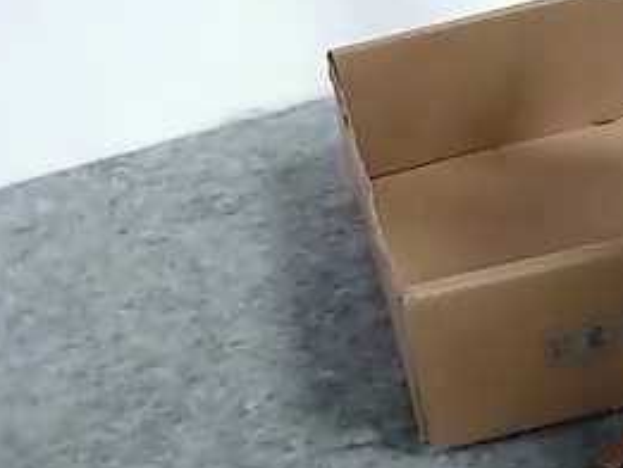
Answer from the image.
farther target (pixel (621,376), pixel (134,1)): Pixel (134,1).
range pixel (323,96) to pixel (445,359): 23.2 cm.
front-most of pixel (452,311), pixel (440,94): Pixel (452,311).
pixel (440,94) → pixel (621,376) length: 14.7 cm.
